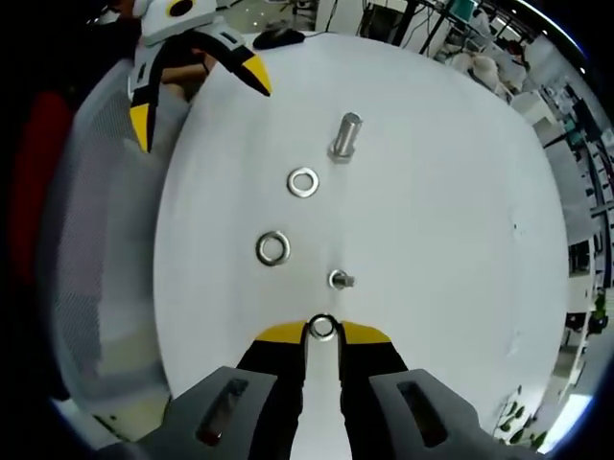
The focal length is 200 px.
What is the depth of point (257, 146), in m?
0.233
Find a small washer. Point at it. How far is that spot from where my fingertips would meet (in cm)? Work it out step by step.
Where the fingertips would meet: pixel (320, 325), depth: about 12.5 cm
Small washer: pixel (303, 172), depth: about 22.9 cm
Ahead = object depth - fingertip depth = 22.9 - 12.5 = 10.4 cm
Right of the fingertips: about -1.6 cm
Down from the fingertips: about -13.2 cm
Distance = sqrt(ahead^2 + right^2 + down^2) = sqrt(10.4^2 + (-1.6)^2 + (-13.2)^2) = 16.9 cm
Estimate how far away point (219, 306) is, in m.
0.194
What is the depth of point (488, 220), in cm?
24.4
